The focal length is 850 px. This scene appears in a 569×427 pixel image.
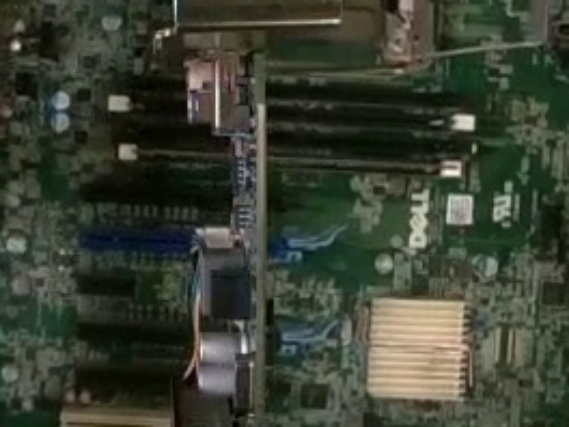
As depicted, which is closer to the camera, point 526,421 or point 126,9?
point 126,9

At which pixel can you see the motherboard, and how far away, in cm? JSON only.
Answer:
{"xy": [414, 149], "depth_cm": 38.4}

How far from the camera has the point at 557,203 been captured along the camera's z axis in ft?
1.308

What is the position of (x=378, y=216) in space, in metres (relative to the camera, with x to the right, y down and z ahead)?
(0.040, 0.001, 0.388)

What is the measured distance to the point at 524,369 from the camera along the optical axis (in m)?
0.400

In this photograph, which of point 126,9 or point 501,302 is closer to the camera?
point 126,9

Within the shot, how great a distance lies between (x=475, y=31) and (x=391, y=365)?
152mm

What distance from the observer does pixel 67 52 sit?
367mm

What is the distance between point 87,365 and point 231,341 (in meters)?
0.244

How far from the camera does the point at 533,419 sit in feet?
1.317

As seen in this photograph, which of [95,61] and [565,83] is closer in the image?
[95,61]

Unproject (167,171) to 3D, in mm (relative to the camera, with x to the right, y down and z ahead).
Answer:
(-52, -19, 373)

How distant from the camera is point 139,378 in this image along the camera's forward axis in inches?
14.79

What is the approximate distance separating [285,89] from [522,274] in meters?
0.134

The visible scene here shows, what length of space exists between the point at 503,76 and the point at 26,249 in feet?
0.738

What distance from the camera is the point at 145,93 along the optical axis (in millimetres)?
366

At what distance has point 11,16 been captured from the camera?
1.186 ft

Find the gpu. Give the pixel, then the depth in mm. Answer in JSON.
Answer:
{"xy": [220, 326], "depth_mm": 149}

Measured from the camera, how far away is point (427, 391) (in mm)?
388
